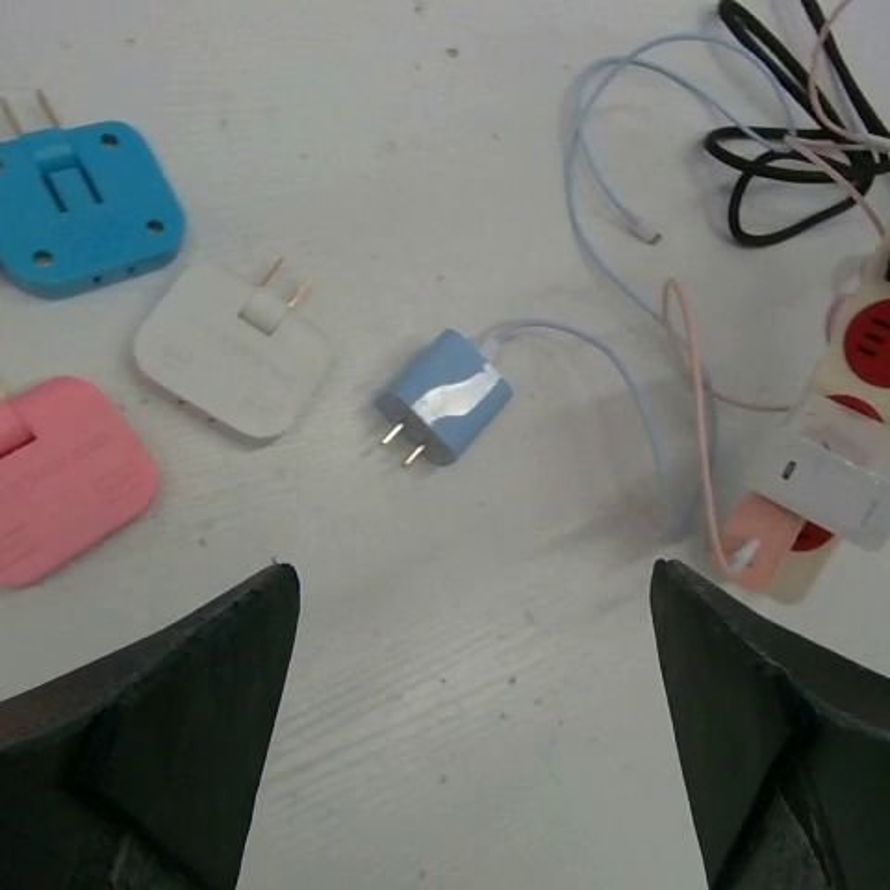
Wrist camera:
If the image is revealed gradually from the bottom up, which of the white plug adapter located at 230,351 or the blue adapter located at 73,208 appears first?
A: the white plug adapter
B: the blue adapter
A
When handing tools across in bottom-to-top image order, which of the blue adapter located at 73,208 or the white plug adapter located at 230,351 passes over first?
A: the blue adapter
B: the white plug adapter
B
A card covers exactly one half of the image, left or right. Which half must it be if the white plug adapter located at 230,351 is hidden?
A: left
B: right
A
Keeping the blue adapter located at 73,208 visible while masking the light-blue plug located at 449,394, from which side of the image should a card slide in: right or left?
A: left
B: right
B
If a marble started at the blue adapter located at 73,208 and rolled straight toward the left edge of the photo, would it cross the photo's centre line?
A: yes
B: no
B
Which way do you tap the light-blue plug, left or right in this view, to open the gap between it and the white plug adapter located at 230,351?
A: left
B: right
B
